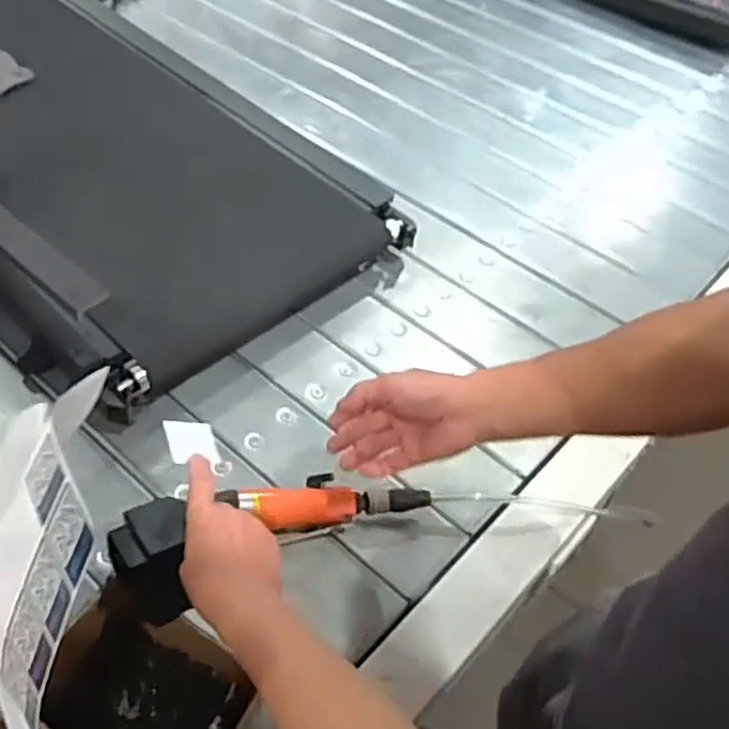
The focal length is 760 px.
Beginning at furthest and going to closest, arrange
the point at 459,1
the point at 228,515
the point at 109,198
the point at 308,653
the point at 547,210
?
the point at 459,1 → the point at 547,210 → the point at 109,198 → the point at 228,515 → the point at 308,653

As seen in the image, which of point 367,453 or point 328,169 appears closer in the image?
point 367,453

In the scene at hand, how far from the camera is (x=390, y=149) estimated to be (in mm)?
1273

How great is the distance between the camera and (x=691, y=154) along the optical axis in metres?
1.396

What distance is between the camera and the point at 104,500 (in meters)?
0.730

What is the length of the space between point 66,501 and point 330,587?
0.379 meters

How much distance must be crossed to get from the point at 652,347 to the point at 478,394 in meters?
0.134

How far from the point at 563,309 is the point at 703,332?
1.462ft

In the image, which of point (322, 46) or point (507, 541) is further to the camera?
point (322, 46)

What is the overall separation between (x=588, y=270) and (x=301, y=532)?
66.0 cm

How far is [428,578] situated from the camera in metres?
0.744

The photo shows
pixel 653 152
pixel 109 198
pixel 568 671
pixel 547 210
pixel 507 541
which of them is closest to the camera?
pixel 568 671

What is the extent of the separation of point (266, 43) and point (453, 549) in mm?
1118

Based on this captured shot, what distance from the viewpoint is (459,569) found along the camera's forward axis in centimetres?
75.5

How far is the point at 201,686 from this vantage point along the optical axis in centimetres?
59.9

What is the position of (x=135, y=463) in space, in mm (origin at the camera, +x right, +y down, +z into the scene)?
(-244, 105, 772)

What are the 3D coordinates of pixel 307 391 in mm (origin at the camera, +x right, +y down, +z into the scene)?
(-69, 33, 876)

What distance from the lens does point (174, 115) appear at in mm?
1125

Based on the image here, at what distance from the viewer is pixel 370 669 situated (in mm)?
668

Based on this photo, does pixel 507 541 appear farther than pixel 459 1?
No

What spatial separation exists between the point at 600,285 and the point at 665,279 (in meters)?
0.124

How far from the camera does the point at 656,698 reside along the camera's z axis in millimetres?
480

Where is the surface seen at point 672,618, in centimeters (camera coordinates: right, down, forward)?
(17.9, 15.2, 48.0)
